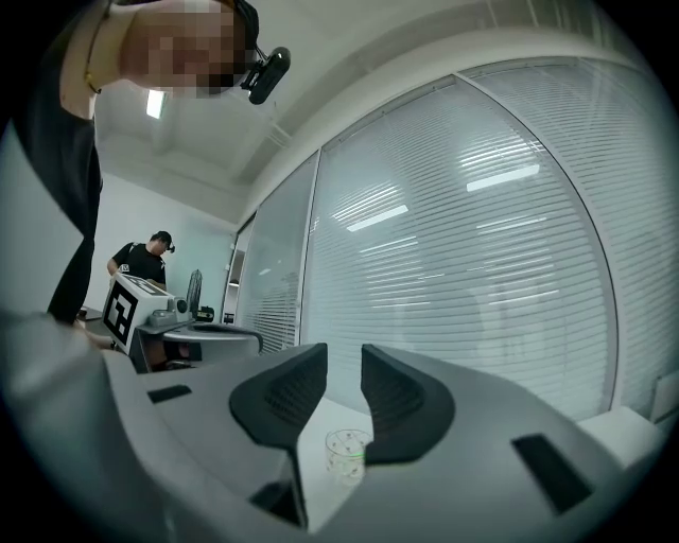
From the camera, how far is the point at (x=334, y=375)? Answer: 542 millimeters
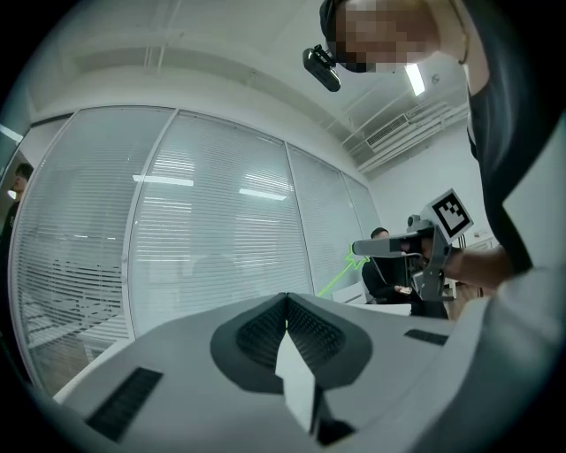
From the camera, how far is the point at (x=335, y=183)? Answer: 1697 millimeters
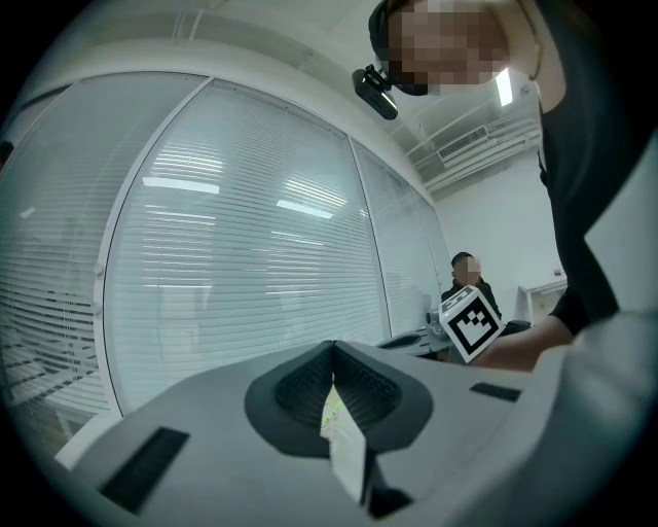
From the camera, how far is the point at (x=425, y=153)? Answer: 2335 millimeters
